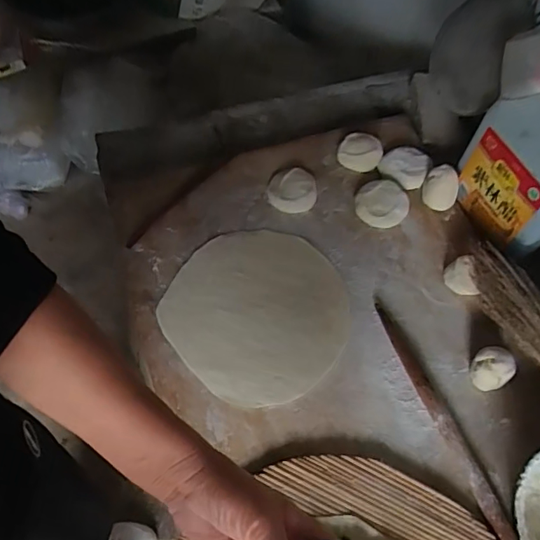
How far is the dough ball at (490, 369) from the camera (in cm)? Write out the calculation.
Edge pixels: (469, 369), (517, 369)
True span ≈ 5.7 cm
Span in the image = 517 − 469 = 48 px
Focal length ≈ 510 px
Distance from the camera = focal length × true span ÷ span in the image = 510 × 5.7 ÷ 48 = 60.6 cm
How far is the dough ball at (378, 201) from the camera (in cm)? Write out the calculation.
Edge pixels: (353, 204), (410, 204)
True span ≈ 7.9 cm
Span in the image = 410 − 353 = 57 px
Distance from the camera = focal length × true span ÷ span in the image = 510 × 7.9 ÷ 57 = 70.7 cm
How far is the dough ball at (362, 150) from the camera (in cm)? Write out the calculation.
Edge pixels: (336, 152), (383, 152)
True span ≈ 6.9 cm
Span in the image = 383 − 336 = 47 px
Distance from the camera = focal length × true span ÷ span in the image = 510 × 6.9 ÷ 47 = 74.9 cm
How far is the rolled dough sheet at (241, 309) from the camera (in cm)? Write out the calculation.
Edge pixels: (155, 316), (350, 316)
True span ≈ 25.4 cm
Span in the image = 350 − 155 = 195 px
Distance from the camera = focal length × true span ÷ span in the image = 510 × 25.4 ÷ 195 = 66.4 cm
